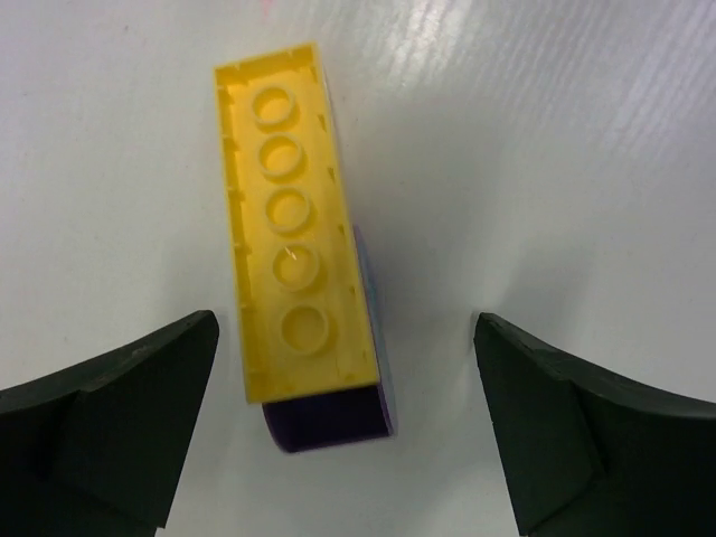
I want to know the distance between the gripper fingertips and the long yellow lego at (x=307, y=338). 39 mm
